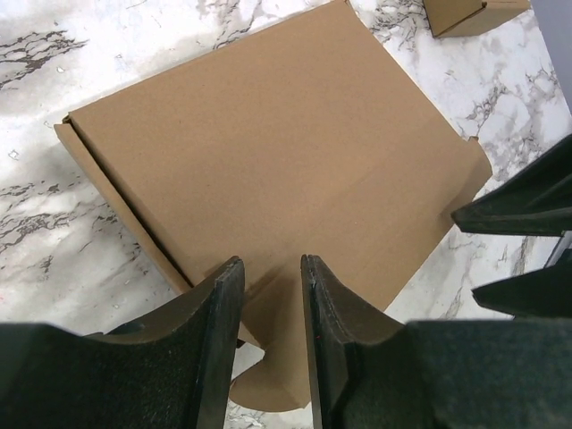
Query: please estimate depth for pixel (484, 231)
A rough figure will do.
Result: 18 centimeters
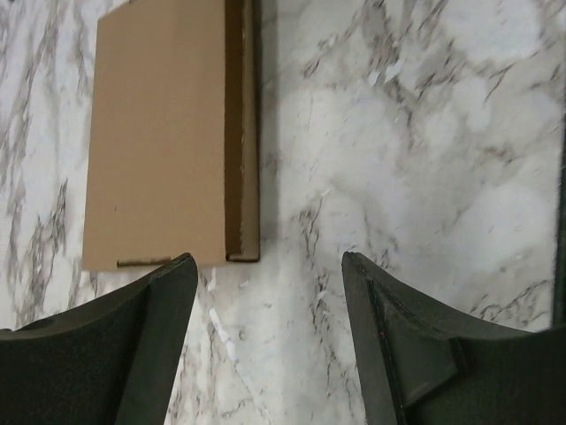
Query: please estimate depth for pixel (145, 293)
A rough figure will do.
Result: 10 centimeters
